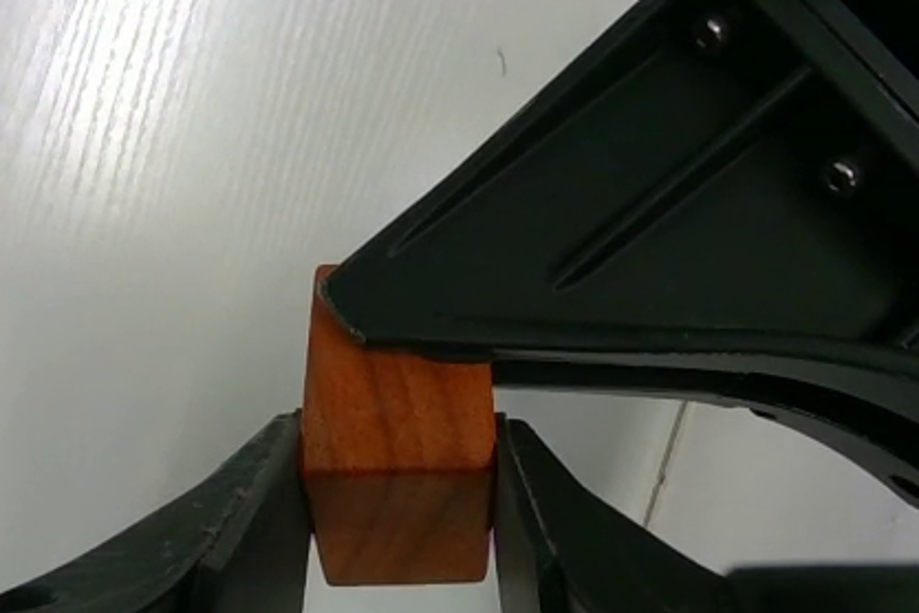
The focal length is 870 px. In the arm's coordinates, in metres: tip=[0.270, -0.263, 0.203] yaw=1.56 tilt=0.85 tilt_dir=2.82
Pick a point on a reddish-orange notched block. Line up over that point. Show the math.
Reddish-orange notched block: at (399, 426)
Where the gripper would land: (401, 437)
Gap right in the picture: about -0.004 m
Gap up in the picture: about 0.005 m
Picture right, in the arm's axes = (cos(yaw), sin(yaw)) = (cos(1.56), sin(1.56)) = (0.011, 1.000)
Picture up, in the arm's axes = (-sin(yaw), cos(yaw)) = (-1.000, 0.011)
Move = gap right * picture right + gap up * picture up = -0.004 * (0.011, 1.000) + 0.005 * (-1.000, 0.011) = (-0.005, -0.004) m
New position = tip + move = (0.270, -0.263) + (-0.005, -0.004) = (0.265, -0.267) m
Length of the move = sqrt((-0.005)^2 + (-0.004)^2) = 0.006 m
Lined up already (within 0.02 m)? 0.006 < 0.02, so yes
